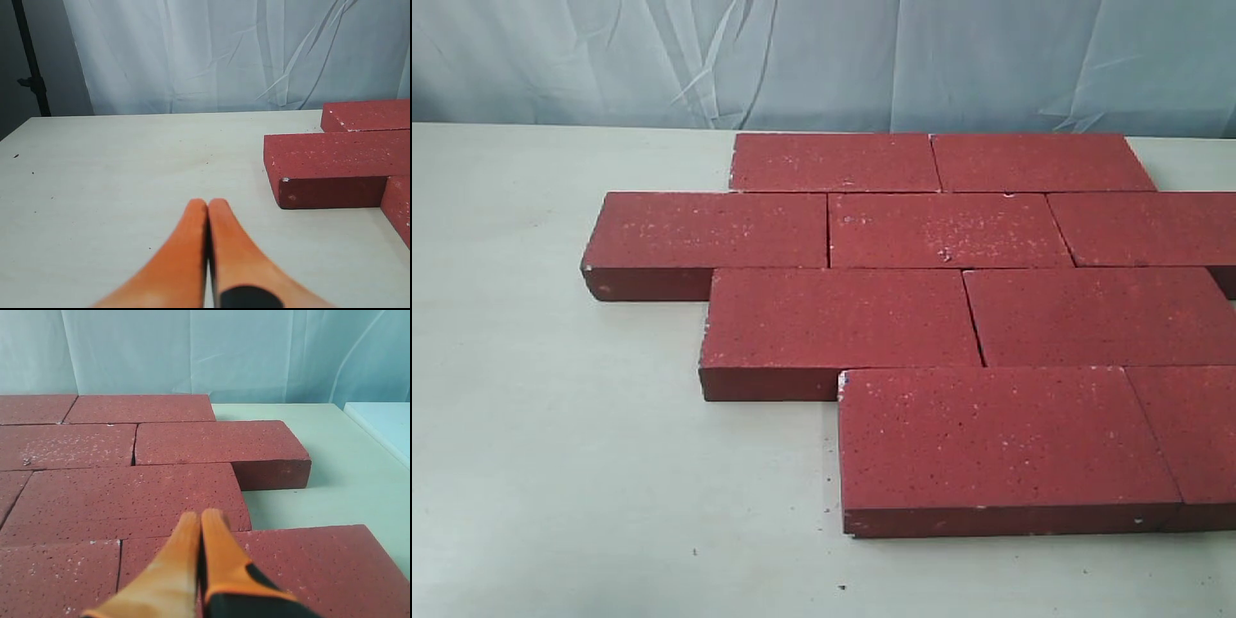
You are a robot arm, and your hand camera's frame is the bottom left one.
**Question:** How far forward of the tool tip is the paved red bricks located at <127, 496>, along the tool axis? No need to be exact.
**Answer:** 20 cm.

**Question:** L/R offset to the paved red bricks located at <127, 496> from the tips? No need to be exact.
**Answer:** Left: 8 cm.

